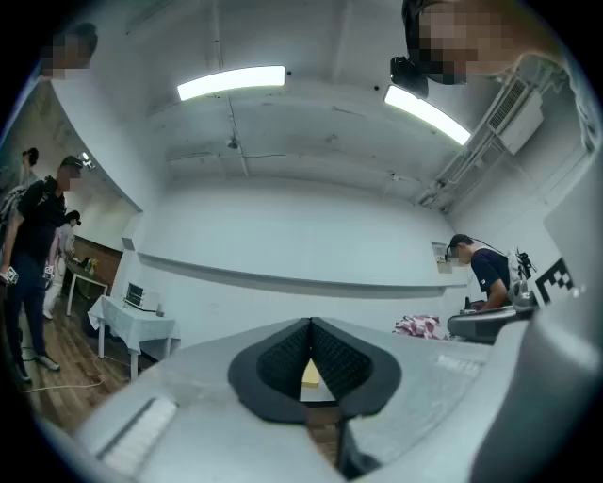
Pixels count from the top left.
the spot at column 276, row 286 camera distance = 1.6 m
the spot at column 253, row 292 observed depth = 1.5 m
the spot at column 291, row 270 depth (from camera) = 1.5 m
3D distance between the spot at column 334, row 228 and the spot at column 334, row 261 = 0.4 m
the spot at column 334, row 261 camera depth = 1.6 m
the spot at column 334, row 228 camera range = 1.8 m
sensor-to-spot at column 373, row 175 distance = 1.9 m
